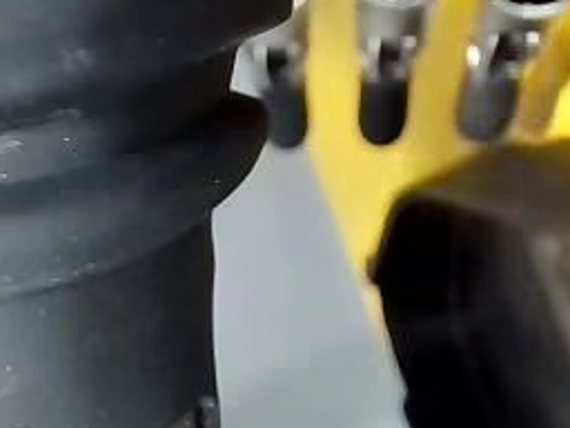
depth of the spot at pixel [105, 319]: 0.07 m
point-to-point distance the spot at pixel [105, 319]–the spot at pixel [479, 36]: 0.10 m
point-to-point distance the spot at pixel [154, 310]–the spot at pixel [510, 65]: 0.10 m
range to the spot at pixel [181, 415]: 0.08 m
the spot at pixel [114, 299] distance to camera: 0.07 m
